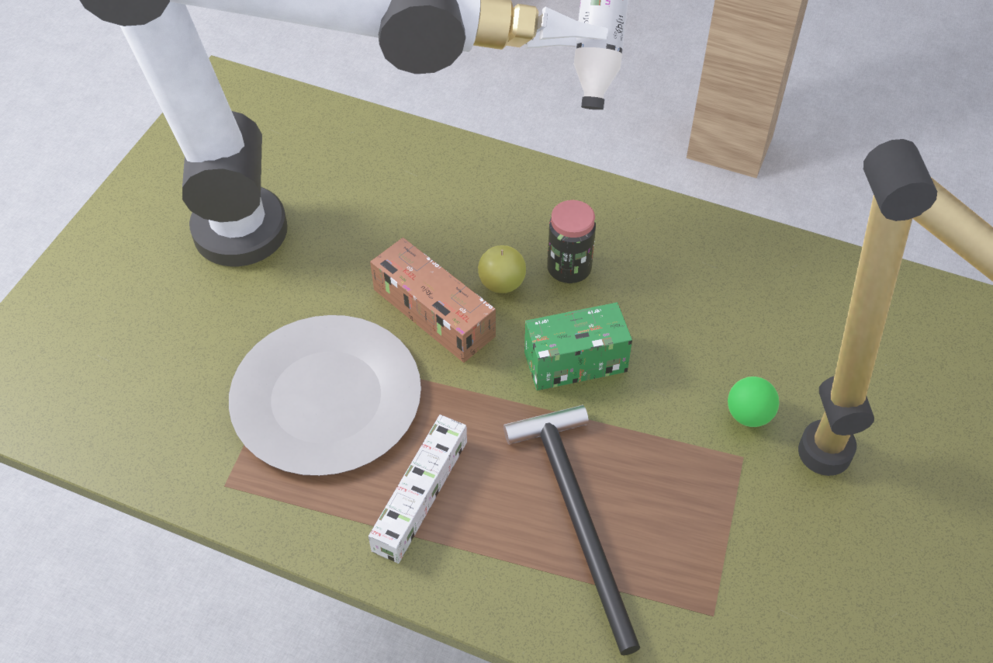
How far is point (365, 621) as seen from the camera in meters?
2.291

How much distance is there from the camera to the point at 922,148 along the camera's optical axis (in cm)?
306.6

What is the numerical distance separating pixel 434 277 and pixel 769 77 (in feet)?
4.694

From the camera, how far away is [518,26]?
146.8 cm

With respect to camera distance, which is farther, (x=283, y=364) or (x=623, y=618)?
(x=283, y=364)

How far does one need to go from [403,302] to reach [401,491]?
1.019ft

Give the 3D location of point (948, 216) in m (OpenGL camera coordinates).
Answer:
(0.431, 0.109, -1.110)

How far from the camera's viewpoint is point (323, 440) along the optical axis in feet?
5.053

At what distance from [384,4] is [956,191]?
2030 mm

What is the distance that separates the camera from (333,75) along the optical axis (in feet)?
10.633

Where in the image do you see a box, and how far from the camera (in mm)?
[418,489], 1451 mm

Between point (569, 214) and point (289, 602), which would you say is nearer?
point (569, 214)

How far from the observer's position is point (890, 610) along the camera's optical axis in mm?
1402

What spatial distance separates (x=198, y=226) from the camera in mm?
1725

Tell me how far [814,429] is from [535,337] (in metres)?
0.384

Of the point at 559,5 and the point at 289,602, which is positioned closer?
the point at 289,602

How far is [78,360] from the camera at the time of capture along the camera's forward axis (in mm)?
1624

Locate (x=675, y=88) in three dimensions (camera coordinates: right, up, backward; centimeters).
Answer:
(49.3, 66.9, -320.6)
